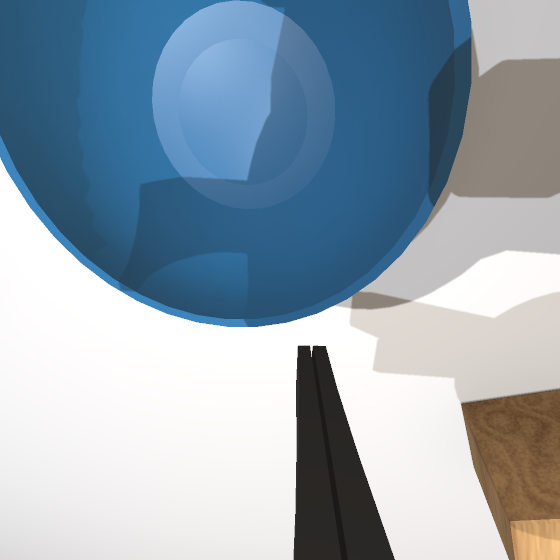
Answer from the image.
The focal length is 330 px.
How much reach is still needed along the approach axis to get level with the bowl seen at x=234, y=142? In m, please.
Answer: 0.04m
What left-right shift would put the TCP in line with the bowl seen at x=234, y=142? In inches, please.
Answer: left 1in
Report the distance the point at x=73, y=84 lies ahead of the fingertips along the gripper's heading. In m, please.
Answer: 0.03m
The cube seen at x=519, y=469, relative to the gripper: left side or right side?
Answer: right
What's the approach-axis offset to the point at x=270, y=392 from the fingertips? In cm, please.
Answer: 5cm
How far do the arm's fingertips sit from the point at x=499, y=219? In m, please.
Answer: 0.09m
